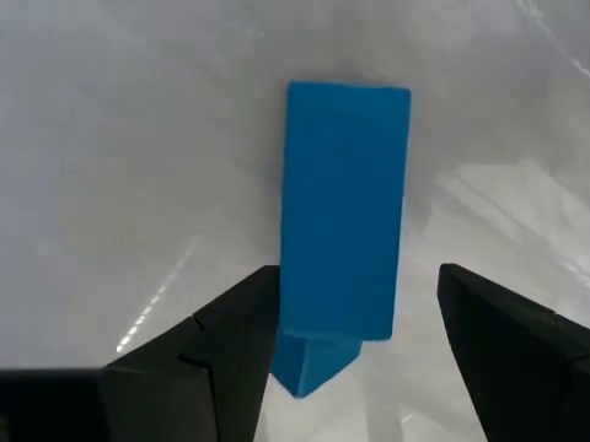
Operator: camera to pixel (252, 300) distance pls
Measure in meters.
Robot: 0.083 m
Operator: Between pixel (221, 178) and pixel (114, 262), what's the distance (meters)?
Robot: 0.050 m
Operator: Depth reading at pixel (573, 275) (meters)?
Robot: 0.123 m
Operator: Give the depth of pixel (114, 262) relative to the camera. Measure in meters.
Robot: 0.137 m
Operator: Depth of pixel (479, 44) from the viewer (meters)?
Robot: 0.091 m
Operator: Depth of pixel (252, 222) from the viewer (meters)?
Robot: 0.124 m
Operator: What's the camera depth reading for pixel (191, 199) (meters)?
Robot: 0.122 m
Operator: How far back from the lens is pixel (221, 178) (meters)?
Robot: 0.117 m
